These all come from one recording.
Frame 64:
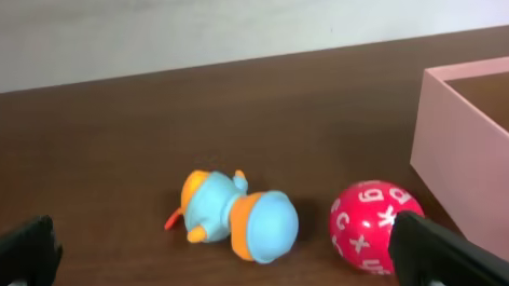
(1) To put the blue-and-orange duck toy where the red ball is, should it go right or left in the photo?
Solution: right
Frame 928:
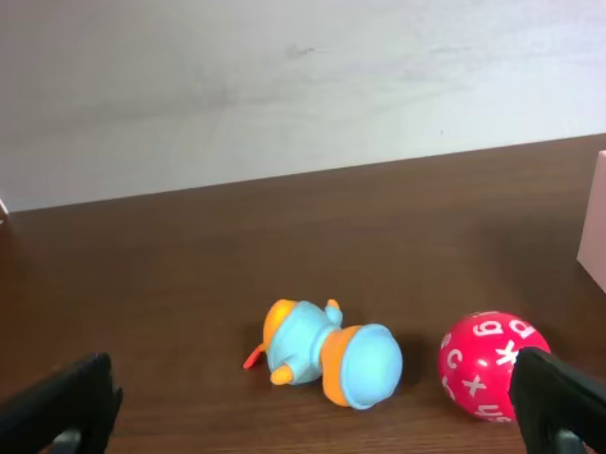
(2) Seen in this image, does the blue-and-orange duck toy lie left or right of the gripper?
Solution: right
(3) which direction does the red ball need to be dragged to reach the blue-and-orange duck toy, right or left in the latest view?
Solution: left
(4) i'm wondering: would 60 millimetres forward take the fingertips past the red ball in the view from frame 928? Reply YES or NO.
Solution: NO
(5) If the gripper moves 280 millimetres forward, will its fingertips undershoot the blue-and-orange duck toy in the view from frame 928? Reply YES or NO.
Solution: NO
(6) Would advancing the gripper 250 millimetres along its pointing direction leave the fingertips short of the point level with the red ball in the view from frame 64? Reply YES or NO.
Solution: NO
